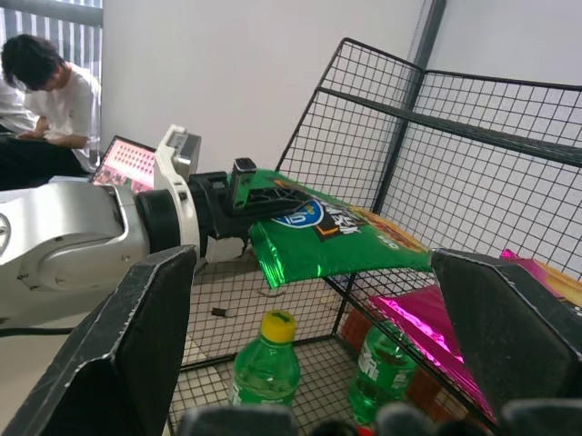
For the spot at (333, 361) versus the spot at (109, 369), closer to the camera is the spot at (109, 369).
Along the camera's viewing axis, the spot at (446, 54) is 26.6 inches out.
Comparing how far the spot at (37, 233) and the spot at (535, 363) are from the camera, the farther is the spot at (37, 233).
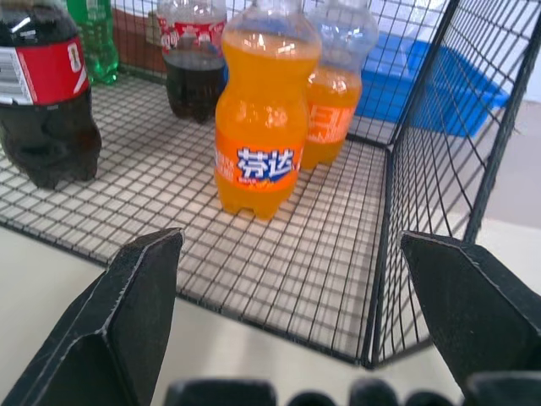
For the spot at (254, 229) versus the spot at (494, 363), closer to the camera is the spot at (494, 363).
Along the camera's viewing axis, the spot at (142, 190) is 10.5 inches out.
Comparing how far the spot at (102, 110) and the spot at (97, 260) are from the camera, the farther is the spot at (102, 110).
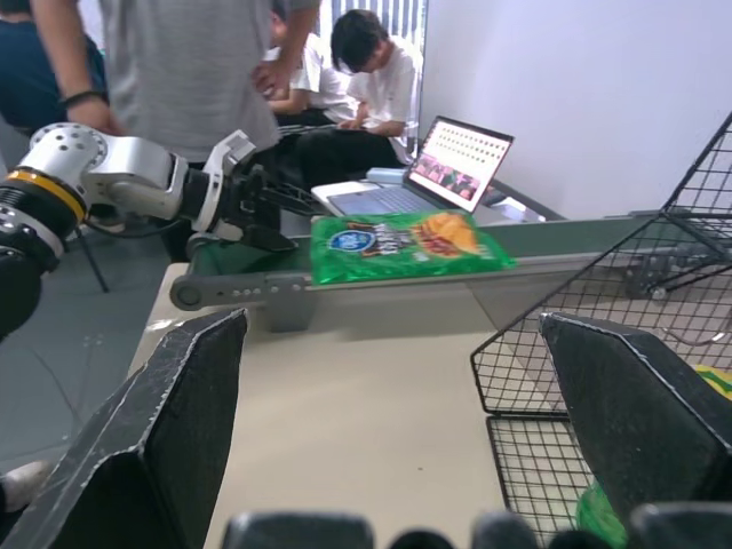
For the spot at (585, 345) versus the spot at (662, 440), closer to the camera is the spot at (662, 440).
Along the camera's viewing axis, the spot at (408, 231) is 20.3 inches out.
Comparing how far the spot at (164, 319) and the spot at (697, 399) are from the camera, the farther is the spot at (164, 319).
